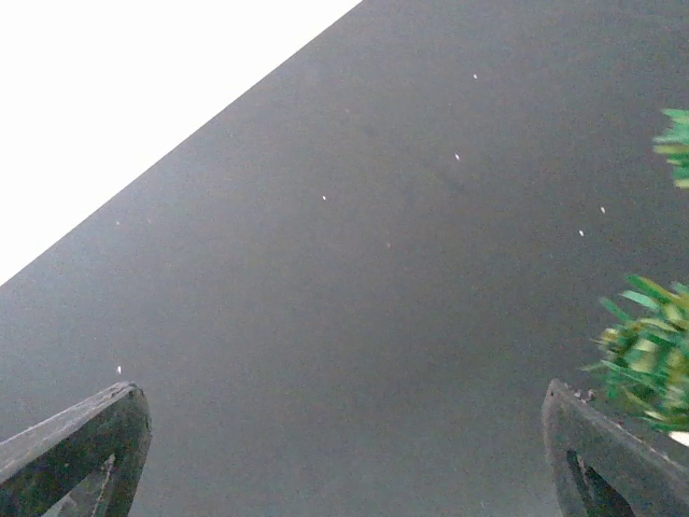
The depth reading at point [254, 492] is 256 millimetres.
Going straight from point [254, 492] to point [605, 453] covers 233 millimetres.
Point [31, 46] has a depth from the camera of 333 millimetres.
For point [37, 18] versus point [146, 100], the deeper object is point [146, 100].
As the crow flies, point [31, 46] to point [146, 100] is 95 millimetres.
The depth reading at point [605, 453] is 76 millimetres.
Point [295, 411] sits 270 millimetres from the camera.
